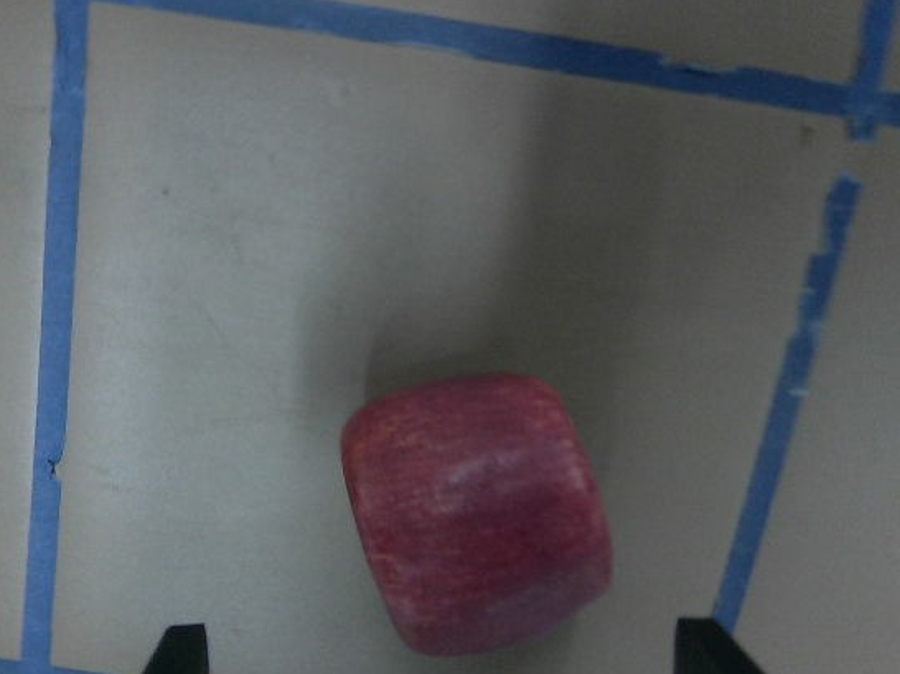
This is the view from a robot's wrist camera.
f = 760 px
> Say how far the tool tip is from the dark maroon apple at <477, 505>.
approx. 4.4 cm
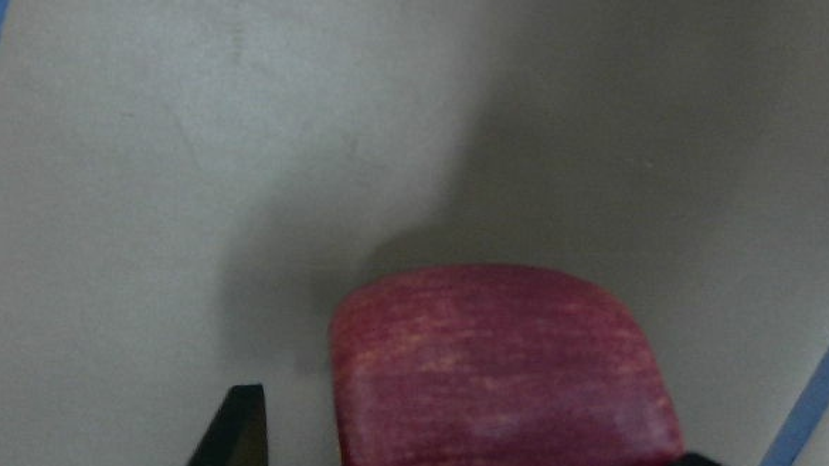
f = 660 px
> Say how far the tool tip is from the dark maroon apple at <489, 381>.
approx. 3.6 cm
